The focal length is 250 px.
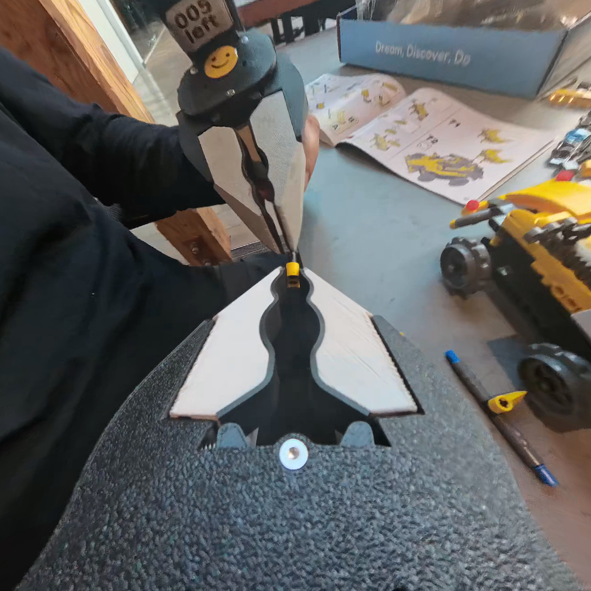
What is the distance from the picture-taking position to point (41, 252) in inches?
7.27

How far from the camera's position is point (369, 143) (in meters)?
0.281

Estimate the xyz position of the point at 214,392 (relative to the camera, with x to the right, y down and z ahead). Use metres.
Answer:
(-0.022, 0.027, 0.068)

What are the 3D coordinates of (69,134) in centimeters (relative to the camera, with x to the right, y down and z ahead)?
(-25.2, -18.0, 27.7)

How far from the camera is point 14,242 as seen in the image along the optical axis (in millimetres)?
166

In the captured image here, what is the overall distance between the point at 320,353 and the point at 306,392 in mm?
100

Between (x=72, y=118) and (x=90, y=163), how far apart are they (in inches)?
1.75

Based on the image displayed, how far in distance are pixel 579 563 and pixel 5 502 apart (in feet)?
0.903

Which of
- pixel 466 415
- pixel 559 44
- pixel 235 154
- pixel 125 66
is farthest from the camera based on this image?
pixel 125 66

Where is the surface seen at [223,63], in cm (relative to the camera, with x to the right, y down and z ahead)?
(-4.9, -15.8, 16.9)

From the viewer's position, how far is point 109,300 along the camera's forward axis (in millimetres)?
191

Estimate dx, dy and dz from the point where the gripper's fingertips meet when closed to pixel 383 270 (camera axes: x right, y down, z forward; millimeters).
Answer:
(73, -7, 53)

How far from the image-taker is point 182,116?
0.580 feet

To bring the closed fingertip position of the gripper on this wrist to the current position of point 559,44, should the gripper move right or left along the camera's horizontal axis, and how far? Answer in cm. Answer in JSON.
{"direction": "right", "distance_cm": 25.1}

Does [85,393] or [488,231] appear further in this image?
[488,231]

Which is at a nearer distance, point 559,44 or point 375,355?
point 375,355

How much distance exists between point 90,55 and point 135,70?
4.119 meters

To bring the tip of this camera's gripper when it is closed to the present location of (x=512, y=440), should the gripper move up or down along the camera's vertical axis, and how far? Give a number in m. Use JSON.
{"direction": "down", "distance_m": 0.089}

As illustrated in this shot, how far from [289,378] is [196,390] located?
0.115 meters

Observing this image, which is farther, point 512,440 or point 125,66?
point 125,66

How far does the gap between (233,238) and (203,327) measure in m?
1.294

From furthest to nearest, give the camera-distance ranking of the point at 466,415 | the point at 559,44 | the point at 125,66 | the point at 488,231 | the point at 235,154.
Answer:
the point at 125,66
the point at 559,44
the point at 488,231
the point at 235,154
the point at 466,415

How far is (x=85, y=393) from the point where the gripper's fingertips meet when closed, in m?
0.155

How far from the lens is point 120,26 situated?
3.198 meters

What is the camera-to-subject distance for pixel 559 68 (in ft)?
0.844

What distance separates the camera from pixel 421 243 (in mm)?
211

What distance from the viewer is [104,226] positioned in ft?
0.781
